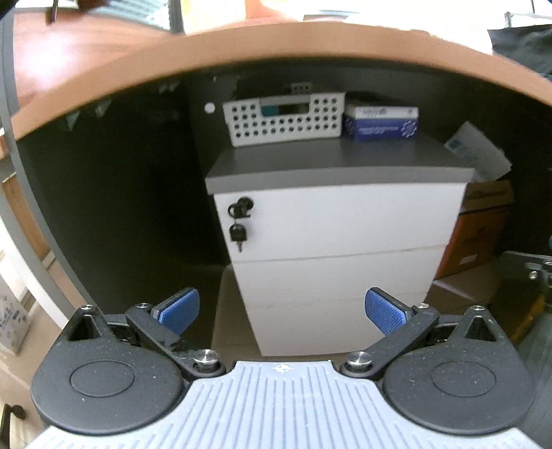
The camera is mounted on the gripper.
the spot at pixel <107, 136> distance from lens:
317 millimeters
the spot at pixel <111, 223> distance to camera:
332 millimeters
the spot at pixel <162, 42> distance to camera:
123 millimeters
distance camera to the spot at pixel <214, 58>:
135 millimeters
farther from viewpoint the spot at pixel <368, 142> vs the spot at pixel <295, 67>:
The spot at pixel <295, 67>
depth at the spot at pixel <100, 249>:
298 millimeters
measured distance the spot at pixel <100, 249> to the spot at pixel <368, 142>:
462 millimeters
